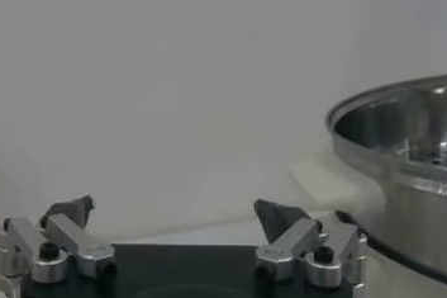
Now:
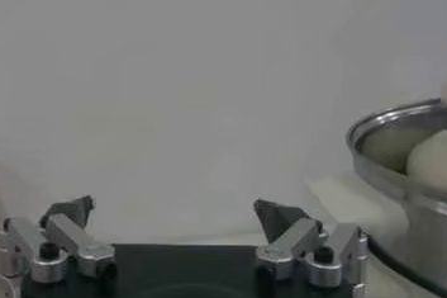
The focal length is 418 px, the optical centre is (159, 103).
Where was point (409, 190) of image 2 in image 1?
[386, 168]
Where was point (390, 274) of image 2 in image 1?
[371, 253]
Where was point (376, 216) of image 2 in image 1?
[354, 194]
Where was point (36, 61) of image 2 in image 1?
[15, 54]
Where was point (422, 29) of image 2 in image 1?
[401, 13]
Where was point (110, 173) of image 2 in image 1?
[95, 165]
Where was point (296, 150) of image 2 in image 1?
[281, 137]
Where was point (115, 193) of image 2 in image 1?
[101, 186]
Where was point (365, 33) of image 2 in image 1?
[345, 18]
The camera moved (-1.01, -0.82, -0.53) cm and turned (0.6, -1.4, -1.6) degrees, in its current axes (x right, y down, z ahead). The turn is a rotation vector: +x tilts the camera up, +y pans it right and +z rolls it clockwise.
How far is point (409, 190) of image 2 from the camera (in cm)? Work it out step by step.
Same point in image 1: (386, 168)
Lens distortion: small
Corrected for the turn = (386, 168) rotated by (-0.6, 1.4, 1.6) degrees = (398, 180)
Shift in x = 398 - 409 = -11 px
Pixels from centre = 398 - 159 = 239 px
Depth = (focal length * move right - pixels from centre * move ahead) / shift = (418 * (-1.01) - 239 * (-0.53)) / (-11) = (-422.18 - (-126.67)) / (-11) = -295.51 / (-11) = 26.9 cm
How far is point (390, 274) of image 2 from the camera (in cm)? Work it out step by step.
Same point in image 1: (371, 253)
Lens distortion: small
Corrected for the turn = (371, 253) rotated by (-0.6, 1.4, 1.6) degrees = (380, 266)
Shift in x = 380 - 390 = -10 px
Pixels from centre = 380 - 159 = 221 px
Depth = (focal length * move right - pixels from centre * move ahead) / shift = (418 * (-1.01) - 221 * (-0.53)) / (-10) = (-422.18 - (-117.13)) / (-10) = -305.05 / (-10) = 30.5 cm
